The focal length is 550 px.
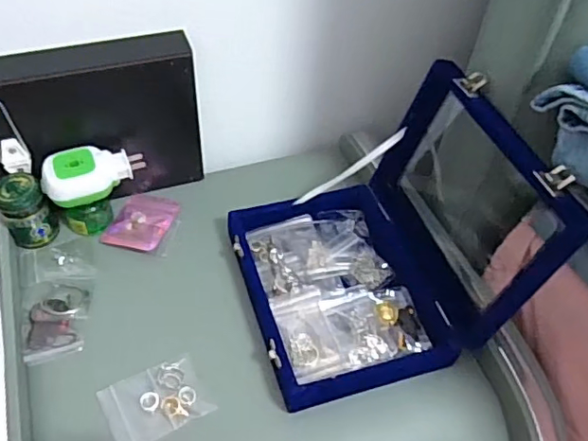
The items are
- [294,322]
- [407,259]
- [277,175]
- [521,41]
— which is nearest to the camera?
[521,41]

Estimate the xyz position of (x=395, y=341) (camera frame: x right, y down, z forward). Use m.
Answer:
(0.087, 0.104, 0.480)

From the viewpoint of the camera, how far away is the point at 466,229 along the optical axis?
0.645m

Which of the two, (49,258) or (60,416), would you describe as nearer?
(60,416)

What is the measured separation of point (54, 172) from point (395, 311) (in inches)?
13.22

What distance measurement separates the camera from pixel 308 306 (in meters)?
0.497

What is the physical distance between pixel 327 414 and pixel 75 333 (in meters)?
0.233

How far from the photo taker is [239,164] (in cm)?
67.2

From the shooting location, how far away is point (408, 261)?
53.8 cm

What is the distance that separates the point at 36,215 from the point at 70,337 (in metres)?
0.127

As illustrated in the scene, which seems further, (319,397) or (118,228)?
(118,228)

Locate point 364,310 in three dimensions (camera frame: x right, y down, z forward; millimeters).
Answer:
(63, 81, 498)

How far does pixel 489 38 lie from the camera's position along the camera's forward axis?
48.4 cm

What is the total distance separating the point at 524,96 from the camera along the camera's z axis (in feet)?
1.410

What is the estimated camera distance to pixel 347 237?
22.18 inches

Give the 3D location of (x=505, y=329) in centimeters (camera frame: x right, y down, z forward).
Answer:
(18.9, 9.8, 50.1)

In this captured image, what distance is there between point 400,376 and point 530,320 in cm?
14.6

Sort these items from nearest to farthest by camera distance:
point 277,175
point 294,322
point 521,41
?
point 521,41 → point 294,322 → point 277,175

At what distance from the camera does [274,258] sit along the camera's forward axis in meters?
0.538

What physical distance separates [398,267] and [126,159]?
0.283 m

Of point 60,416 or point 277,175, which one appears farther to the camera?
point 277,175

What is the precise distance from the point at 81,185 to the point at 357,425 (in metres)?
0.330

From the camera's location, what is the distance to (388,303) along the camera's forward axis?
1.657ft
